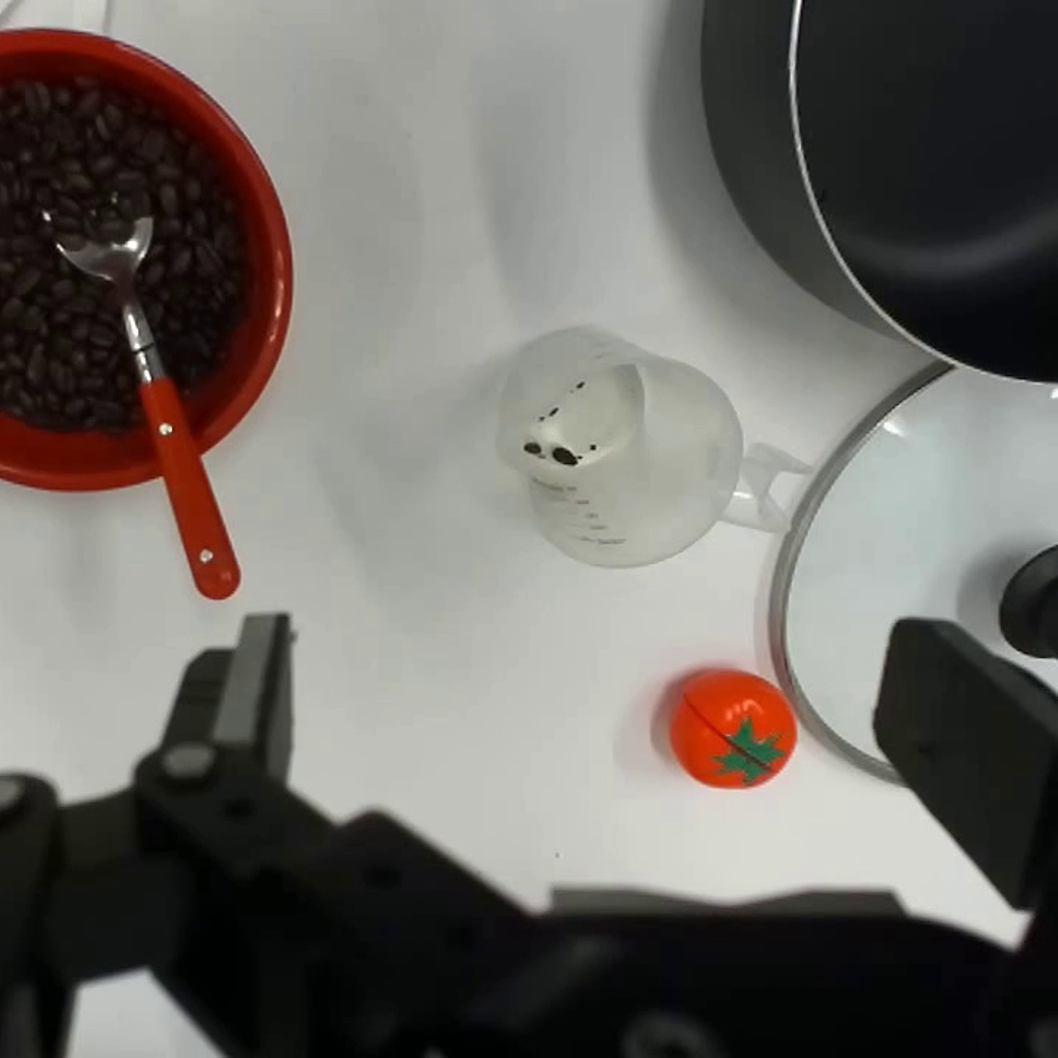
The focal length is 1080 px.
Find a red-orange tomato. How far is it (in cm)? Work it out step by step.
Location: (733, 732)
Endpoints: (664, 728), (797, 728)
Size in pixels = 797 - 664 = 133 px
True size ≈ 6.1 cm
Distance = focal length * true size / size in pixels = 1080 * 6.1 / 133 = 49.5 cm
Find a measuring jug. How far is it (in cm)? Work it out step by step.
Location: (614, 470)
Endpoints: (601, 564), (683, 363)
Size in pixels = sqrt((683 - 601)^2 + (564 - 363)^2) = 217 px
True size ≈ 8.4 cm
Distance = focal length * true size / size in pixels = 1080 * 8.4 / 217 = 41.8 cm
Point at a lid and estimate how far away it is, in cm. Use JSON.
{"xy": [907, 542], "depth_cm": 53.0}
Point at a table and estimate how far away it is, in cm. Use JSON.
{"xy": [450, 719], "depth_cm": 54.3}
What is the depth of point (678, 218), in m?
0.46
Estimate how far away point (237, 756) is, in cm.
11.8
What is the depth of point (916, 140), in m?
0.45
